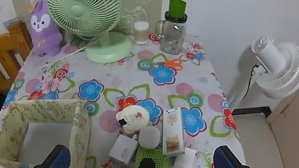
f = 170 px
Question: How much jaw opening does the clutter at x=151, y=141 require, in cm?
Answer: about 5.0 cm

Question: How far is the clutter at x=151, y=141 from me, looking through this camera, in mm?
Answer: about 363 mm

